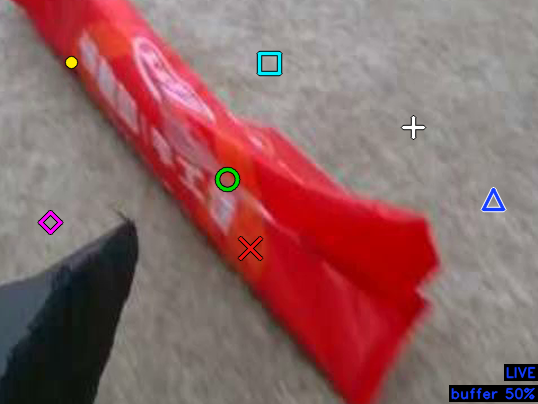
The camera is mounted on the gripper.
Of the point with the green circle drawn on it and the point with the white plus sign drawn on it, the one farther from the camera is the point with the white plus sign drawn on it.
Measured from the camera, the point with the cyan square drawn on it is 29.6 centimeters away.
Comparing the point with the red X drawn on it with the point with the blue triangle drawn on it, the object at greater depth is the point with the blue triangle drawn on it.
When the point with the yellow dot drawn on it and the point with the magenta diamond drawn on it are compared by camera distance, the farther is the point with the yellow dot drawn on it.
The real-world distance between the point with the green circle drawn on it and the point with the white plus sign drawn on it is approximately 12.4 centimeters.
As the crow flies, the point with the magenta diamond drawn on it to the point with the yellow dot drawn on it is 6.4 centimeters.
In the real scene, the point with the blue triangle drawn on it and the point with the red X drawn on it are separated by 13.1 centimeters, point to point.
